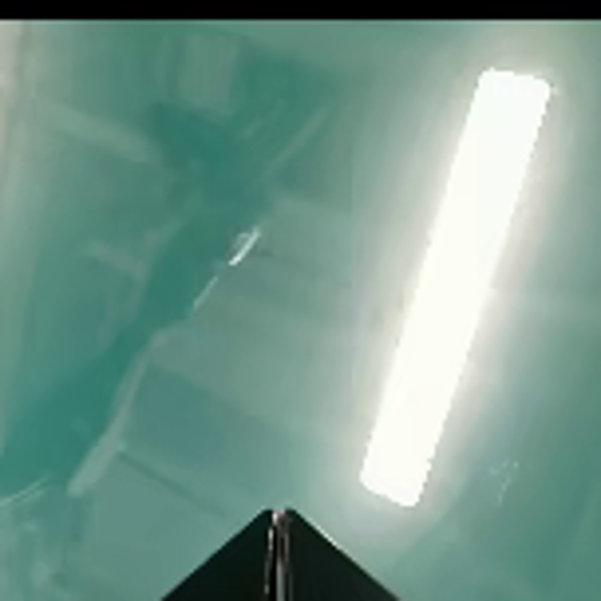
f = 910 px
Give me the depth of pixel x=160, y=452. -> Approximately 41.4 centimetres.
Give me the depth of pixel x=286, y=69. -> Approximately 36.7 centimetres.
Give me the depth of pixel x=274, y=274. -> Approximately 37.6 centimetres.
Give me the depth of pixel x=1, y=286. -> Approximately 44.9 centimetres.
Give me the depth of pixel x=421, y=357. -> Approximately 35.1 centimetres.
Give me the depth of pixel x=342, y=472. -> Approximately 37.2 centimetres.
